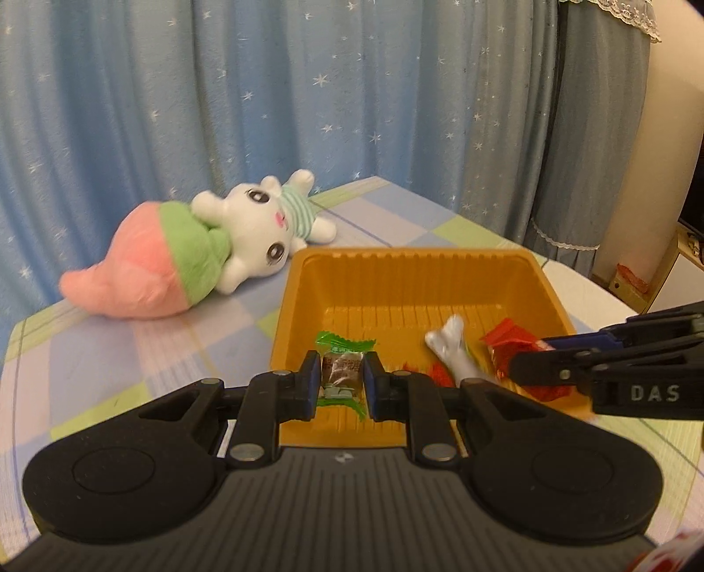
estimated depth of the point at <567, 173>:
1003 millimeters.
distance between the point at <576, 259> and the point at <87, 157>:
1659 millimeters.
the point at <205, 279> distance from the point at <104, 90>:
427 millimeters.
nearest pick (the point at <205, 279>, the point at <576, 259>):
The point at <205, 279>.
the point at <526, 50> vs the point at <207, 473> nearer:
The point at <207, 473>.
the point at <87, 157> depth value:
417 millimeters.
